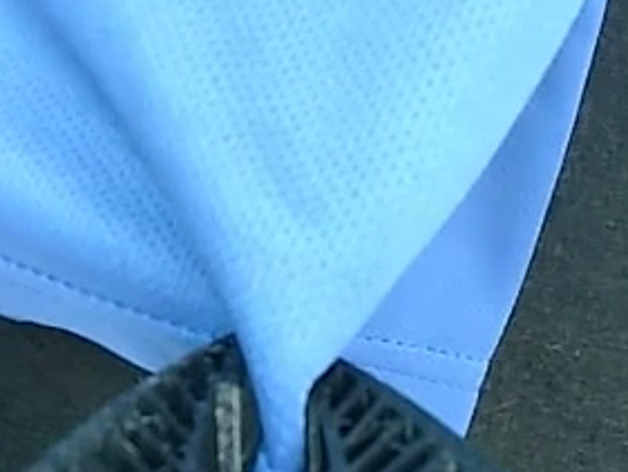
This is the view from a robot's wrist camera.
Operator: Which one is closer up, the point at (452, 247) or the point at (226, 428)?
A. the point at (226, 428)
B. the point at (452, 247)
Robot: A. the point at (226, 428)
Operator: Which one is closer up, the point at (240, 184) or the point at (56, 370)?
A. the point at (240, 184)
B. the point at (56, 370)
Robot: A. the point at (240, 184)
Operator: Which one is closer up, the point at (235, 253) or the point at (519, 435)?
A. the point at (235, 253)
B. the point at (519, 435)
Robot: A. the point at (235, 253)
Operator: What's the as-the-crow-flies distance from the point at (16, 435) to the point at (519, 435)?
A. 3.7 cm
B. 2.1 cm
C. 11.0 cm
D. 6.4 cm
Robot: C. 11.0 cm
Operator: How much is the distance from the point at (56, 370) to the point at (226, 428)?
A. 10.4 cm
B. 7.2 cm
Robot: A. 10.4 cm
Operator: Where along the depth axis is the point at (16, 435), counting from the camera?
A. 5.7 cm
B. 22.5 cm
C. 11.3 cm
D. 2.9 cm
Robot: B. 22.5 cm
